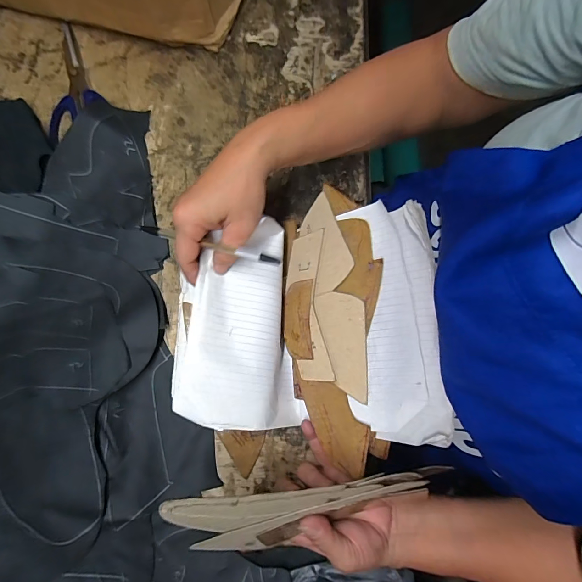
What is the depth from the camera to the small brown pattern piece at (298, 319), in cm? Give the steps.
Opposite edges: (299, 281), (297, 359)
True size parallel to the image plane ≈ 7.7 cm
Apparent size = sqrt((299 - 297)^2 + (359 - 281)^2) = 78 px
Focal length ≈ 340 px
Depth = focal length * true size / apparent size = 340 * 7.7 / 78 = 33.6 cm
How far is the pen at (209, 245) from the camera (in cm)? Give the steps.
Opposite edges: (139, 228), (281, 262)
True size parallel to the image plane ≈ 12.3 cm
Apparent size = sqrt((281 - 139)^2 + (262 - 228)^2) = 146 px
Depth = focal length * true size / apparent size = 340 * 12.3 / 146 = 28.6 cm
